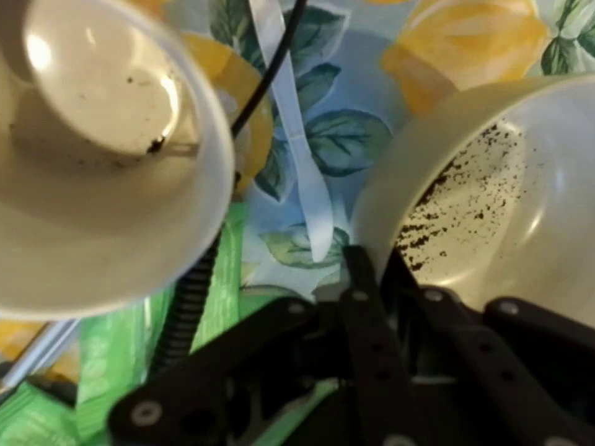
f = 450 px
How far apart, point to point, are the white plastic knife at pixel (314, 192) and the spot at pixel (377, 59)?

~71 millimetres

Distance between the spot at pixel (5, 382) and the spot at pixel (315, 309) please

~196 millimetres

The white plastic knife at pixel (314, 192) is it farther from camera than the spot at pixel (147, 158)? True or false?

True

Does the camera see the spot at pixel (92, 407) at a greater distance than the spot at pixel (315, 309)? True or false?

True

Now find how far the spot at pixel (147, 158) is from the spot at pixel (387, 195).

~102 millimetres

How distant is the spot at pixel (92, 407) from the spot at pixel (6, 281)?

~119 millimetres

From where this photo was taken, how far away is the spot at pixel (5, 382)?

~229 millimetres

